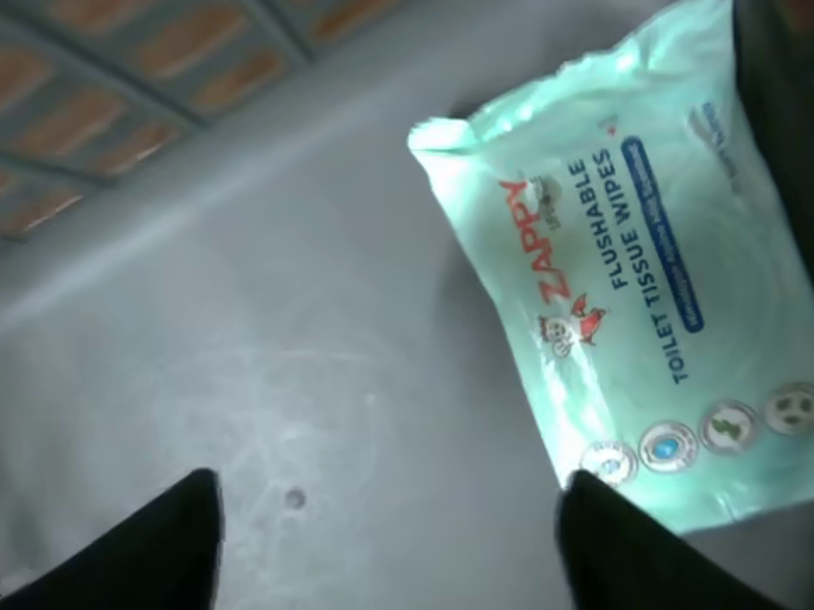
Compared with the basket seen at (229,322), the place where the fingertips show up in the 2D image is lower.
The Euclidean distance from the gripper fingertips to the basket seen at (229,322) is 105 millimetres.
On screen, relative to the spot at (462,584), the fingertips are higher.
